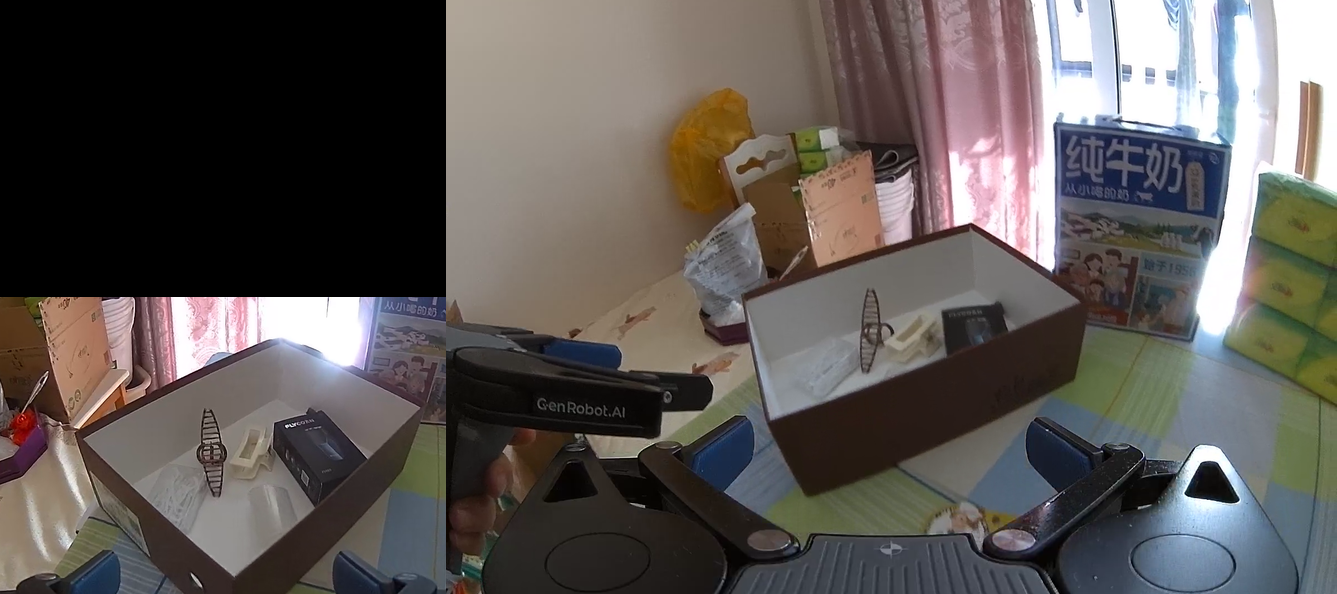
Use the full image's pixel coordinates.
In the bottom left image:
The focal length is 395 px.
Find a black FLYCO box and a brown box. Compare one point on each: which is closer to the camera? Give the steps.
Black FLYCO box: pixel (317, 455), depth ≈ 49.2 cm
Brown box: pixel (314, 541), depth ≈ 38.0 cm
Depths: 38.0 < 49.2
Closer to the camera: brown box
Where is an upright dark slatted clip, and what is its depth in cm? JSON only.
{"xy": [212, 457], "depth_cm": 53.7}
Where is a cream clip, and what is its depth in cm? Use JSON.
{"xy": [251, 463], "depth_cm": 51.2}
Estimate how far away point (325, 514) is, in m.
0.35
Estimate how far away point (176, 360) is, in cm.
176.1
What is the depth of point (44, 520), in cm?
82.9
